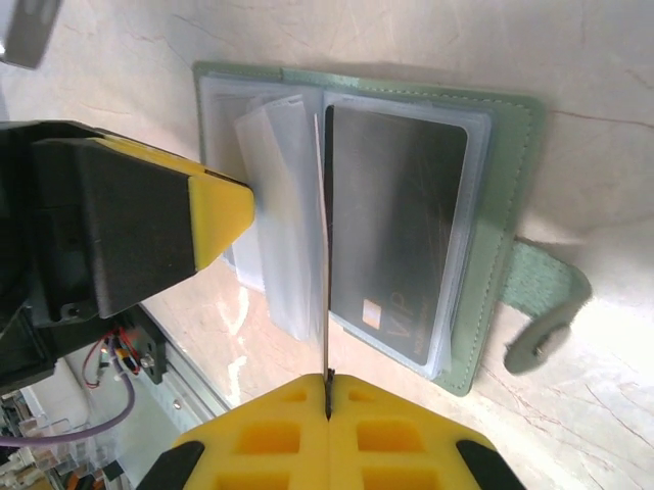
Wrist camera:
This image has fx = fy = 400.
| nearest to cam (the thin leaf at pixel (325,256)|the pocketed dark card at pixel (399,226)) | the pocketed dark card |
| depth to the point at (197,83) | 20.3 cm |
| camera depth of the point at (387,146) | 12.7 cm |
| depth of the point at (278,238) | 18.1 cm |
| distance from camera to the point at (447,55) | 11.7 cm |
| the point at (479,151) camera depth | 10.8 cm |
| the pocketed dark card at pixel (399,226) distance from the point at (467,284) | 2.9 cm |
